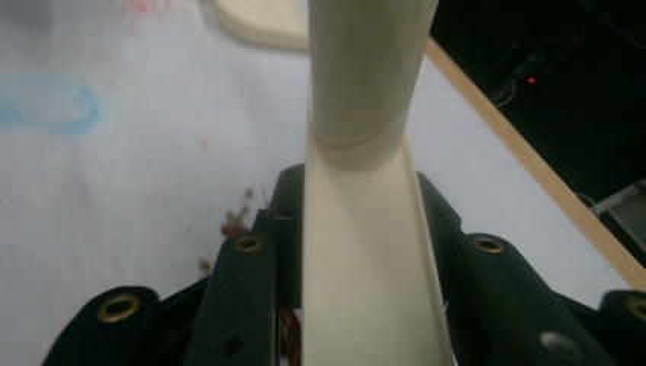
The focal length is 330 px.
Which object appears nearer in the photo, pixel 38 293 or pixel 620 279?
pixel 38 293

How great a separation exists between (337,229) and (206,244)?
111 millimetres

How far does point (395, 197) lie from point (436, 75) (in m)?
0.37

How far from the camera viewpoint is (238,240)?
7.5cm

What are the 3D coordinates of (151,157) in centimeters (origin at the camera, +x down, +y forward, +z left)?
(-1.5, 18.8, 9.7)

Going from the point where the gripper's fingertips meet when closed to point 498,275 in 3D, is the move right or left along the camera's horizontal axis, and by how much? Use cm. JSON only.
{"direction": "right", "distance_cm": 2.5}

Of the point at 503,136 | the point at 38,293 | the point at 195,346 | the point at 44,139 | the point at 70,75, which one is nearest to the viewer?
the point at 195,346

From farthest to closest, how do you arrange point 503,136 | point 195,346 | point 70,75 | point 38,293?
point 503,136 → point 70,75 → point 38,293 → point 195,346

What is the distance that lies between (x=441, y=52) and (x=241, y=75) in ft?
1.17

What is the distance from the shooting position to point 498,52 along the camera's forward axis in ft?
4.81

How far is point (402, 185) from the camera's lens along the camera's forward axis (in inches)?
3.45

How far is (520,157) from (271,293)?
0.40 m

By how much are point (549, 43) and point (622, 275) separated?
1563 mm

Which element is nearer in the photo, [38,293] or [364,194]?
[364,194]

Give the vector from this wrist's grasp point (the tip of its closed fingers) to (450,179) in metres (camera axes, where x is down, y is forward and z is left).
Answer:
(-0.012, 0.171, -0.102)

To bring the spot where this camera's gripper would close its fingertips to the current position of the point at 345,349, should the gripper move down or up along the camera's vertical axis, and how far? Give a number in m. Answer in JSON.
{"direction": "down", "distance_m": 0.023}

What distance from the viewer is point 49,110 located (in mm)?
182

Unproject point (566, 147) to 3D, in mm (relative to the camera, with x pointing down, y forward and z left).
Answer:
(-163, 1448, -1079)

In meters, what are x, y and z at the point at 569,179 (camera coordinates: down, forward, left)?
(-0.021, 1.429, -1.078)

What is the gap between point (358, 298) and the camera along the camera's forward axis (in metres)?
0.07

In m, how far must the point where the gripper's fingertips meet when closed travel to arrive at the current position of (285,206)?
0.03

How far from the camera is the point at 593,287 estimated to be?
0.27 meters

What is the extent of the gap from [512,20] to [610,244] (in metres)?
1.34

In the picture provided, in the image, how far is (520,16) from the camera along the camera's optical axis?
135.1cm

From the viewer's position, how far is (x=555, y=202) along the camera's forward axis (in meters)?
0.36

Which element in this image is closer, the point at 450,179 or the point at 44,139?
the point at 44,139

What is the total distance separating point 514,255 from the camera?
69mm
